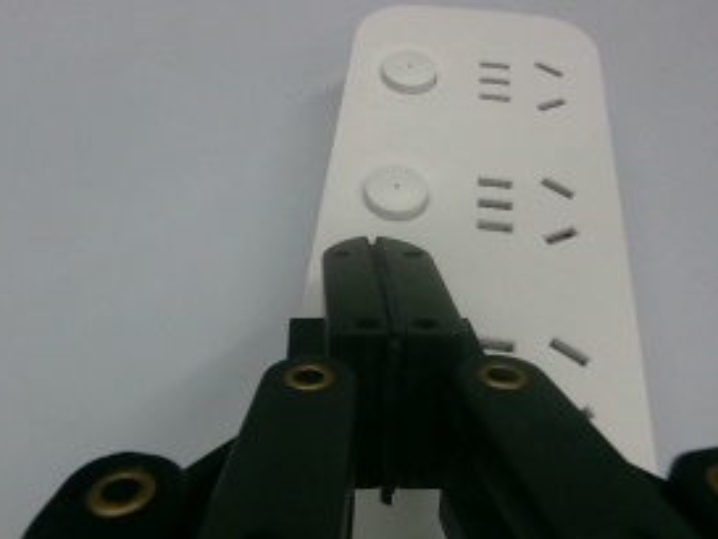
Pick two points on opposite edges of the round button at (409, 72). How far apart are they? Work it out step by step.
True size ≈ 1.4 cm
Edge pixels: (382, 72), (435, 72)
Size in the image = 435 - 382 = 53 px
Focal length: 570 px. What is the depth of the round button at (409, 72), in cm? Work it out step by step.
Distance = focal length · true size / size in the image = 570 · 1.4 / 53 = 15.1 cm
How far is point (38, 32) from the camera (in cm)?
21.5
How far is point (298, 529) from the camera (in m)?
0.053
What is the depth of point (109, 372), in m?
0.144
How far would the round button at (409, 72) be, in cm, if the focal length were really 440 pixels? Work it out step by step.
Distance = focal length · true size / size in the image = 440 · 1.4 / 53 = 11.6 cm
